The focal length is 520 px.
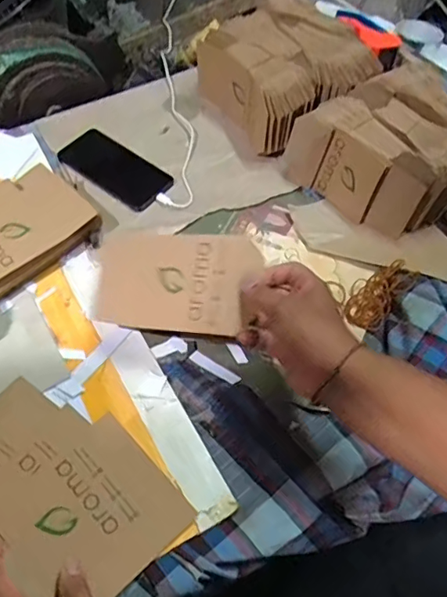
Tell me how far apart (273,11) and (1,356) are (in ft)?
2.12

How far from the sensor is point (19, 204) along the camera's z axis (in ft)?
2.18

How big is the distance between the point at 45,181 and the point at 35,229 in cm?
9.4

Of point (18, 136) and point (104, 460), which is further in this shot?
point (18, 136)

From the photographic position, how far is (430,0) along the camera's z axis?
207.4 cm

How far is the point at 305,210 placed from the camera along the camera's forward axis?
71.7 cm

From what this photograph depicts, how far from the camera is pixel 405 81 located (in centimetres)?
71.4

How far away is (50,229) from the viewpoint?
0.64 metres

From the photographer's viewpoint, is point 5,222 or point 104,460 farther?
point 5,222

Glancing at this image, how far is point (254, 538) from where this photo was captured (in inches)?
18.93

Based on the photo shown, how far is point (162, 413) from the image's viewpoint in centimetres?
54.2

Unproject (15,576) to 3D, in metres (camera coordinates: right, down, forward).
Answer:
(-0.178, 0.237, 0.432)

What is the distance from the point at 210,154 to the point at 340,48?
0.23 meters

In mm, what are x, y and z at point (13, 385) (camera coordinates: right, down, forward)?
(-221, 92, 543)

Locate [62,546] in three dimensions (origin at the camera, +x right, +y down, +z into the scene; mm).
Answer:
(-142, 218, 446)

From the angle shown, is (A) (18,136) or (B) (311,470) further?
(A) (18,136)

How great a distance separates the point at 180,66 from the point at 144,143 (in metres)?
0.24

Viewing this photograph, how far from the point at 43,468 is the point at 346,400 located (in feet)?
0.93

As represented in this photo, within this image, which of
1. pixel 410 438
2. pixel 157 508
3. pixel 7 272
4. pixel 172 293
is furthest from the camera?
pixel 7 272

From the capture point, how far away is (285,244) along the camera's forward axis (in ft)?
2.28

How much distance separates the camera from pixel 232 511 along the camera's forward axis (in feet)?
1.57

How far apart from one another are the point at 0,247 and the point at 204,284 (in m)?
0.27

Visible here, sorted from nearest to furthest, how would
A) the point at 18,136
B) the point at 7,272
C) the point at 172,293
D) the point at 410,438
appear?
the point at 410,438
the point at 172,293
the point at 7,272
the point at 18,136
